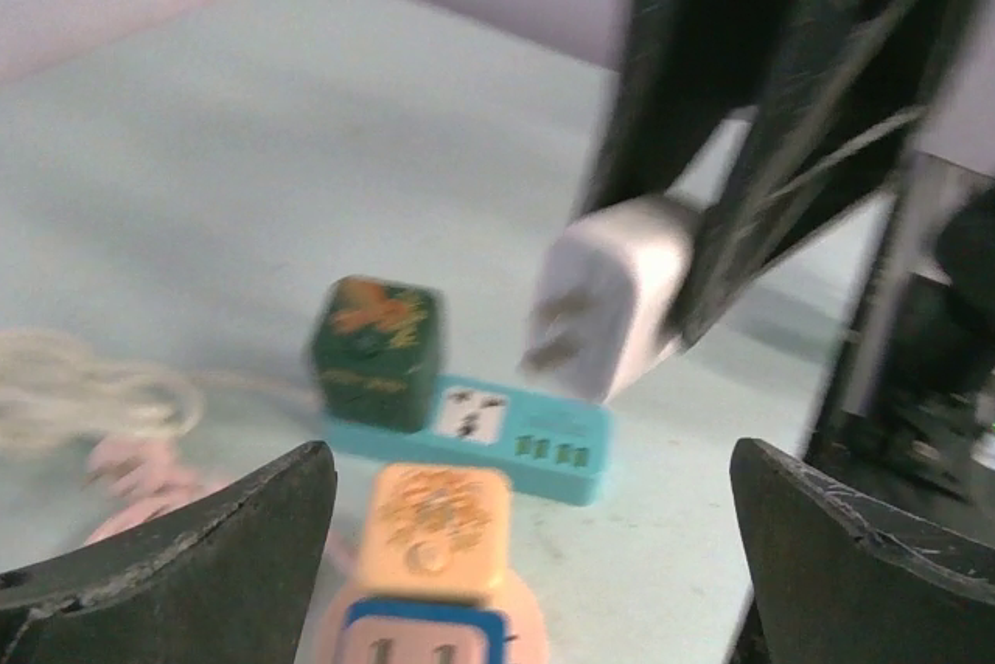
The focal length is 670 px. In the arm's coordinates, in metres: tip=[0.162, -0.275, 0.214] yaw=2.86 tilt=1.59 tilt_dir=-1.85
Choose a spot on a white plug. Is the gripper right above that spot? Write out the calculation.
White plug: pixel (600, 338)
Where the gripper would land: (500, 636)
Gap right in the image ~ 0.013 m
Gap up in the image ~ 0.017 m
Image right, in the arm's axes = (cos(yaw), sin(yaw)) = (cos(2.86), sin(2.86)) = (-0.961, 0.278)
Image up, in the arm's axes = (-sin(yaw), cos(yaw)) = (-0.278, -0.961)
Move = gap right * image right + gap up * image up = 0.013 * (-0.961, 0.278) + 0.017 * (-0.278, -0.961) = (-0.017, -0.013) m
New position = tip + move = (0.162, -0.275) + (-0.017, -0.013) = (0.145, -0.288) m
Length of the move = sqrt((-0.017)**2 + (-0.013)**2) = 0.021 m
Lined up (within 0.02 m)? 0.021 >= 0.02, so no
